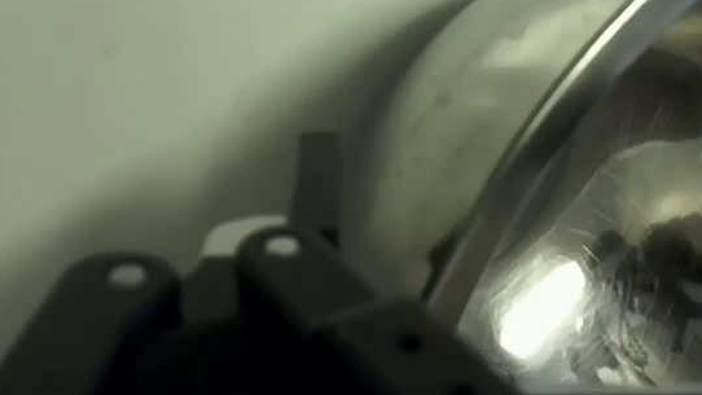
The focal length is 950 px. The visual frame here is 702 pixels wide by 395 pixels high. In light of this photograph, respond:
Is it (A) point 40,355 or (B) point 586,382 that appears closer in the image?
(A) point 40,355

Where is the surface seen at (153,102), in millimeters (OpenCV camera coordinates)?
(-39, -19, 189)

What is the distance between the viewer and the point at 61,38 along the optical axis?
0.560 ft

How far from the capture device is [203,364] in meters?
0.117

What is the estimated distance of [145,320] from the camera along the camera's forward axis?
109 millimetres

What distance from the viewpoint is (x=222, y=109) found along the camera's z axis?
0.653ft

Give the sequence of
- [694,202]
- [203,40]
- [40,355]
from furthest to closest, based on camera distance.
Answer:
1. [694,202]
2. [203,40]
3. [40,355]

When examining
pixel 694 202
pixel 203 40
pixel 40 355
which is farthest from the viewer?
pixel 694 202

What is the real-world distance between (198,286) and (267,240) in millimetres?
10

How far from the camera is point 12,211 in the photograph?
7.16 inches

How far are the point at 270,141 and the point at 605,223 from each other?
4.03 inches

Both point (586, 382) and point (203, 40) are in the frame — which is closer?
point (203, 40)

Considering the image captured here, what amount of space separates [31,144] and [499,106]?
0.283ft

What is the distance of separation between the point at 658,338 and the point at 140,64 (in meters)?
0.168

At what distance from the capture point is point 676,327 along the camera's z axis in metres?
0.270

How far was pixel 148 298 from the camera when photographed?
112 mm

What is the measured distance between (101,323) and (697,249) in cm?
20.1

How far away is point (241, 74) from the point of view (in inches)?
7.81

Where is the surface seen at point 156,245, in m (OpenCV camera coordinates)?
(-0.042, 0.010, 0.206)

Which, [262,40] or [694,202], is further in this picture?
[694,202]

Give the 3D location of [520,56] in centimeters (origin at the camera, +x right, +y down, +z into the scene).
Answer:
(3.0, -2.5, 16.8)

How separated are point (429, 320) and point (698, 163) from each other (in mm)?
181

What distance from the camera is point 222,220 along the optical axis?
21.3cm
